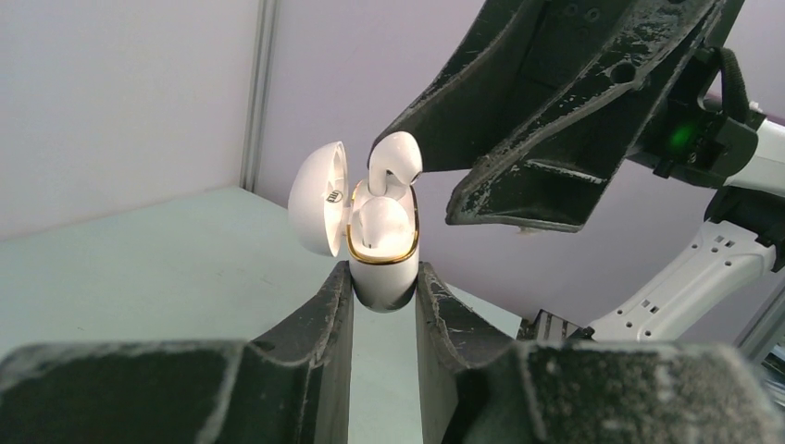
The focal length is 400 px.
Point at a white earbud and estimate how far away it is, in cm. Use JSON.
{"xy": [396, 157], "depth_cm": 13.2}
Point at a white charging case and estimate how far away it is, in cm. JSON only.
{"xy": [322, 205], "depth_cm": 11.4}
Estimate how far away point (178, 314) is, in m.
0.521
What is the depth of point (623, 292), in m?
0.701
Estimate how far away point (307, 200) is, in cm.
11.5
